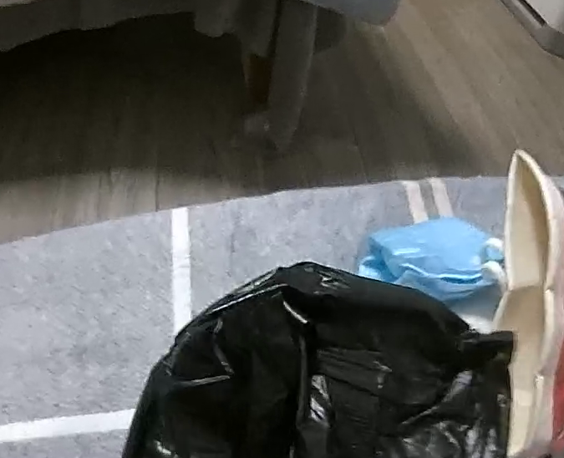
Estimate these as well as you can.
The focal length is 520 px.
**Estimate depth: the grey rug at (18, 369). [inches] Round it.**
7

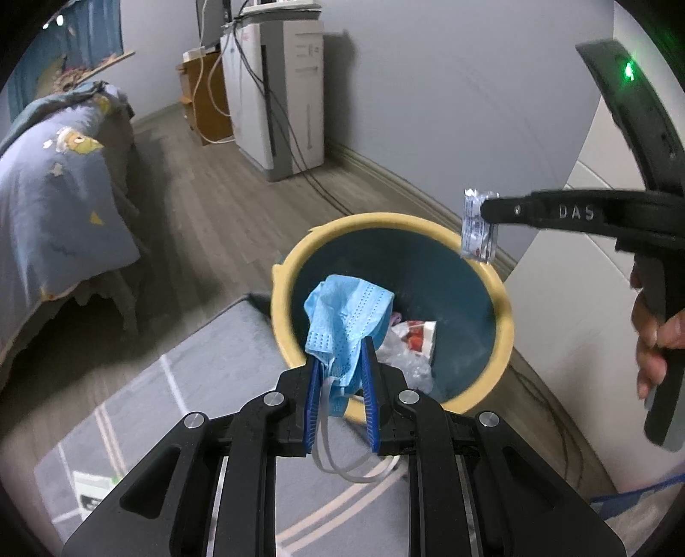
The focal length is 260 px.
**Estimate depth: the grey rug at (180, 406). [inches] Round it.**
8

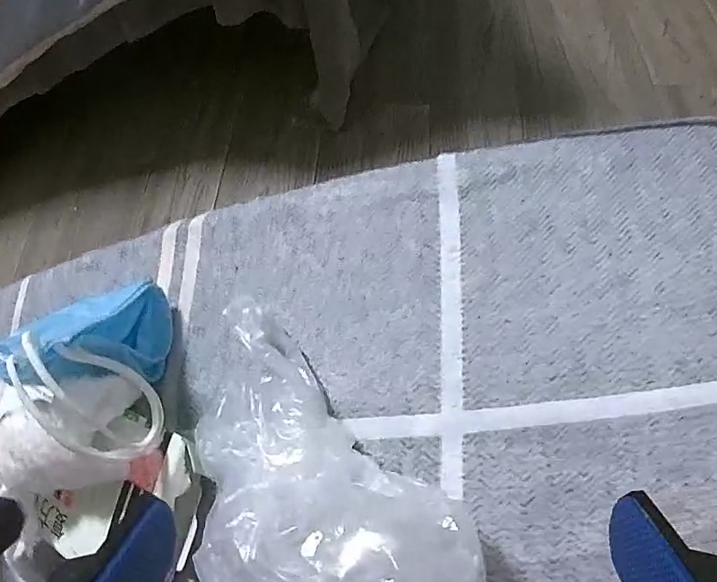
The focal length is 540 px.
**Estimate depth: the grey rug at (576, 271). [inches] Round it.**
7

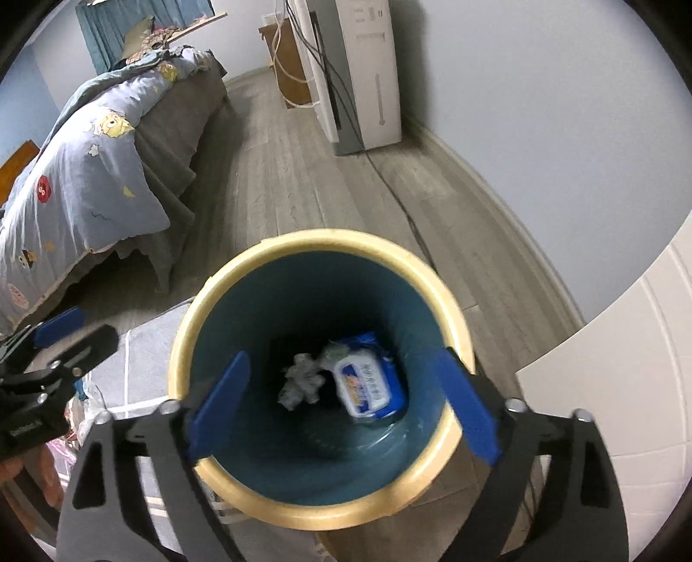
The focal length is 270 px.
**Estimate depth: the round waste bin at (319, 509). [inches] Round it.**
5

